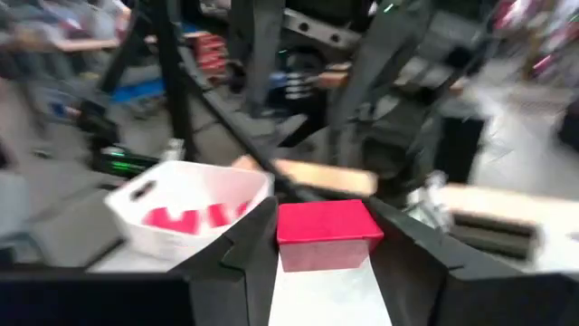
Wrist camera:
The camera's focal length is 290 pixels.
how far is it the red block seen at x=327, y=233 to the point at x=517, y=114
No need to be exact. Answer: Looks like 4.6 meters.
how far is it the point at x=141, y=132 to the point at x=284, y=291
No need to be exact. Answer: Looks like 3.0 meters.
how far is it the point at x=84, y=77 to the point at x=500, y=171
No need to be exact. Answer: Looks like 3.4 meters.
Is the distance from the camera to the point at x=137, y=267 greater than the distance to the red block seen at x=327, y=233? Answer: yes
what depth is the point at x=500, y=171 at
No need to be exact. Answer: I'd estimate 2.4 meters.
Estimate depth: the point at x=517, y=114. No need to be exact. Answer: 3.6 meters, roughly.
